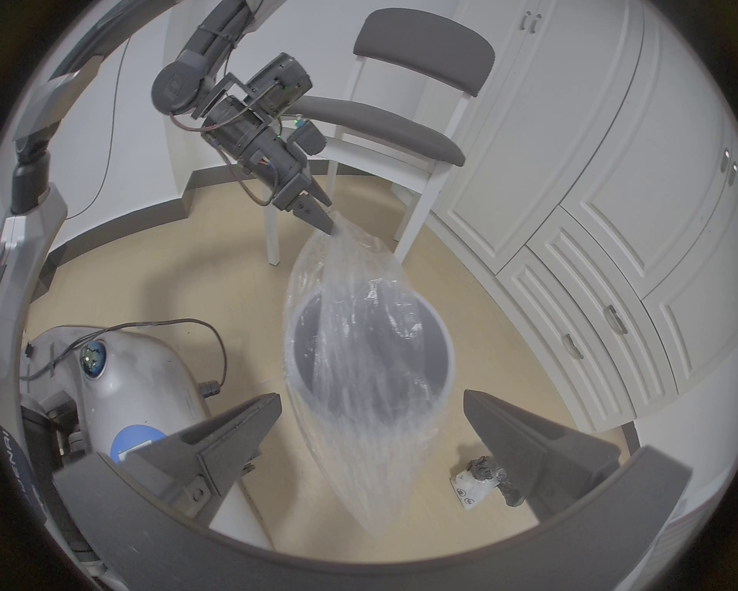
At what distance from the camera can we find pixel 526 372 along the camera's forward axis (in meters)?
0.58

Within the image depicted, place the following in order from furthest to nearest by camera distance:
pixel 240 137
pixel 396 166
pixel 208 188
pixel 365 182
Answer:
pixel 365 182 → pixel 208 188 → pixel 396 166 → pixel 240 137

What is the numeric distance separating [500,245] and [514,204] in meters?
0.16

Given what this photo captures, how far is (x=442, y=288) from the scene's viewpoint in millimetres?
715

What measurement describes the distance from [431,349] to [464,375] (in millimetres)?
319

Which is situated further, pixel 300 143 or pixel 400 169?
pixel 400 169

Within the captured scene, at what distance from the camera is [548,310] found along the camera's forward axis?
0.56 metres

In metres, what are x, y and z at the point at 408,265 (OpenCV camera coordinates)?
(0.150, -0.120, 0.742)

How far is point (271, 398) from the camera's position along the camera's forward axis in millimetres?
82

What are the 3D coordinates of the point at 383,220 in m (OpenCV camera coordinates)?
(0.068, -0.355, 0.890)

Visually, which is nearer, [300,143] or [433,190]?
[300,143]

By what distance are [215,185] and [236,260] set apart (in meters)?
0.61

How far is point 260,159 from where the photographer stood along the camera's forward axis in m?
0.18

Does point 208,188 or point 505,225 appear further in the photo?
point 208,188

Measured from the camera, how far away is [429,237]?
0.91 metres

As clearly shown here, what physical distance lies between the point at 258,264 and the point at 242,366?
0.31 meters

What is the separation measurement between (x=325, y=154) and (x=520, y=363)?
0.85 metres

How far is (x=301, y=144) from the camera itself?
0.19 meters

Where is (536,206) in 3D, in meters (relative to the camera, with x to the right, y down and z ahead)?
(0.561, -0.305, 0.512)

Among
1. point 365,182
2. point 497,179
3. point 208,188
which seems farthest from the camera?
point 365,182

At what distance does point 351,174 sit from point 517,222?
990 millimetres

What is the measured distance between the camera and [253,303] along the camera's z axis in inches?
19.04

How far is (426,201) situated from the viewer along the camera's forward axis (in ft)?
1.07
